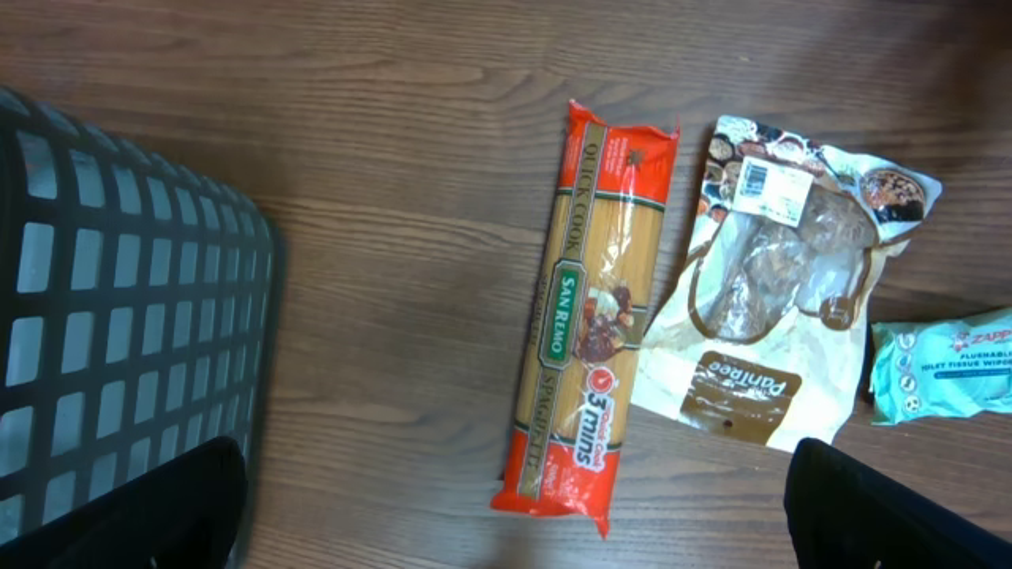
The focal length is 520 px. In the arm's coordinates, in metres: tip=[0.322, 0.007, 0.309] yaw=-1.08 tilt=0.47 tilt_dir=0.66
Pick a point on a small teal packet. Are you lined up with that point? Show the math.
Small teal packet: at (943, 361)
Spot straight below the gripper: (540, 332)
Error right in the image ≈ 0.282 m
Error up in the image ≈ -0.016 m
Image right, in the arm's axes = (cos(yaw), sin(yaw)) = (cos(-1.08), sin(-1.08)) = (0.471, -0.882)
Image up, in the arm's axes = (-sin(yaw), cos(yaw)) = (0.882, 0.471)
Move = error right × image right + error up × image up = 0.282 × (0.471, -0.882) + (-0.016) × (0.882, 0.471) = (0.119, -0.256) m
Target = tip + move = (0.322, 0.007) + (0.119, -0.256) = (0.441, -0.249) m
Length of the move = √(0.119² + (-0.256)²) = 0.282 m
Lined up (within 0.02 m)? 0.282 ≥ 0.02, so no
